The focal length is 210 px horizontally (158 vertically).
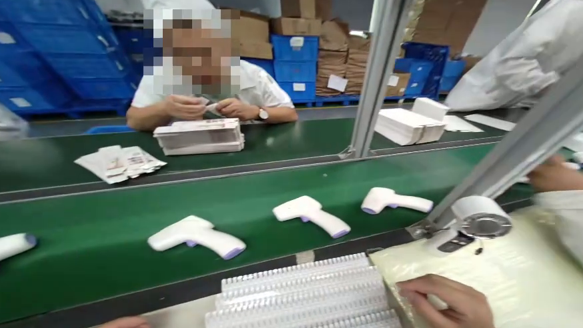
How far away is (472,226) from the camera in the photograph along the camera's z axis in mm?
210

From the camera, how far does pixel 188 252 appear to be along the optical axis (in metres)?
0.359

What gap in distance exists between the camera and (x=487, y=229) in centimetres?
20.4

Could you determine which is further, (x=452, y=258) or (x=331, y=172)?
(x=331, y=172)

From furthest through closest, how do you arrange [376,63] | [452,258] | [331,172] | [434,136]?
[434,136]
[331,172]
[376,63]
[452,258]

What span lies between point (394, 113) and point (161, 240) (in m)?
0.794

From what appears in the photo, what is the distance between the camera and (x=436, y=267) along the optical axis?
0.270 m

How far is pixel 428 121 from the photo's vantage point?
67.3cm

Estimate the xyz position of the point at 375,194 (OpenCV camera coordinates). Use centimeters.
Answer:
(18.7, 8.8, 43.1)

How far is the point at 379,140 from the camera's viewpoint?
0.739 m

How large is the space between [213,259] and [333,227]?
21.4cm

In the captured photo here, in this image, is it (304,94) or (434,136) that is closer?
(434,136)

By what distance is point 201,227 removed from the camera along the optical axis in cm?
38.0

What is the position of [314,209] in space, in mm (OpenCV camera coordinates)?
(46, 119, 402)

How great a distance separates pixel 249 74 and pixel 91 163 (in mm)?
590

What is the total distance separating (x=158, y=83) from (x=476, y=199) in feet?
3.742

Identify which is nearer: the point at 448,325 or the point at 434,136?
the point at 448,325

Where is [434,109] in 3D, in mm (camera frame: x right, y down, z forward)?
(524, -265, 727)

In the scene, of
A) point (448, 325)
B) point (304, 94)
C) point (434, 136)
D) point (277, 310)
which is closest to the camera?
point (448, 325)

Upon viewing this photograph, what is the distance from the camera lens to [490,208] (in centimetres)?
21.5

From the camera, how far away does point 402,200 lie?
0.409m

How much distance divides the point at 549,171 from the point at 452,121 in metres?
0.664

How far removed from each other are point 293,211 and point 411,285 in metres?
0.252
